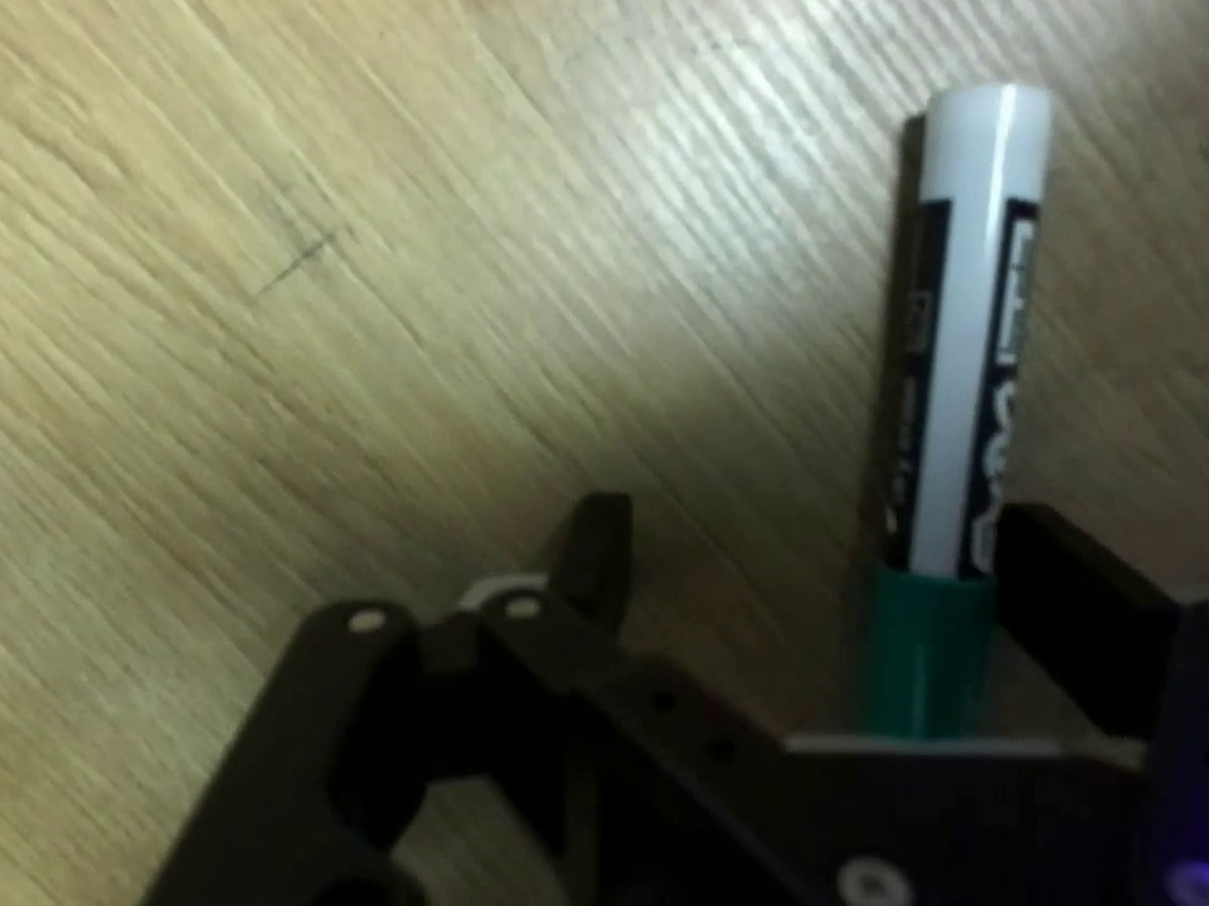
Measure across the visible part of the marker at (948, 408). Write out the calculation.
Actual size ≈ 1.7 cm
Edges: (900, 403), (1012, 416)
Size in pixels = √((1012 - 900)² + (416 - 403)²) = 113 px
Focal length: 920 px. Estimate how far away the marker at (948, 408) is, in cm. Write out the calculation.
Distance = focal length · actual size / size in pixels = 920 · 1.7 / 113 = 13.8 cm
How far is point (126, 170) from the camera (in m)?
0.158
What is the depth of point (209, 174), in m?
0.158
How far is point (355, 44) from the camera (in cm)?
15.5
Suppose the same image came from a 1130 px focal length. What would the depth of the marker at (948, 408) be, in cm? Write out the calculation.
Distance = focal length · actual size / size in pixels = 1130 · 1.7 / 113 = 17.0 cm
